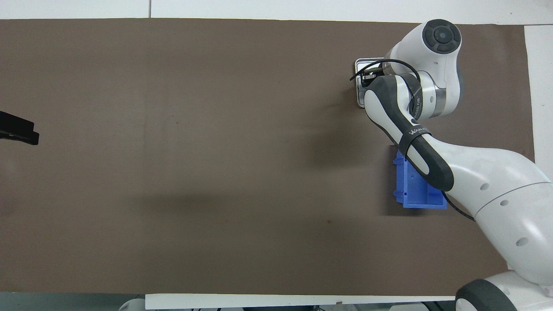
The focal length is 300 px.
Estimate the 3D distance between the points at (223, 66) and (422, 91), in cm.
56.4
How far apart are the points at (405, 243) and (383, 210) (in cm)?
11.0
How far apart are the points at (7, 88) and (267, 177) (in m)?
0.814
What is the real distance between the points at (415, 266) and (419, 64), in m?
0.559
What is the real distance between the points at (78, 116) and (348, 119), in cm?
77.9
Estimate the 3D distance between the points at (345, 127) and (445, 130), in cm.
28.8
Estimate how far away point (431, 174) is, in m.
0.468
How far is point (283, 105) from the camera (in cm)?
86.8
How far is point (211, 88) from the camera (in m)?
0.874
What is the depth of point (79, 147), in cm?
84.9
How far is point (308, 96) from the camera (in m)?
0.873
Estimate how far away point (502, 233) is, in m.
0.394
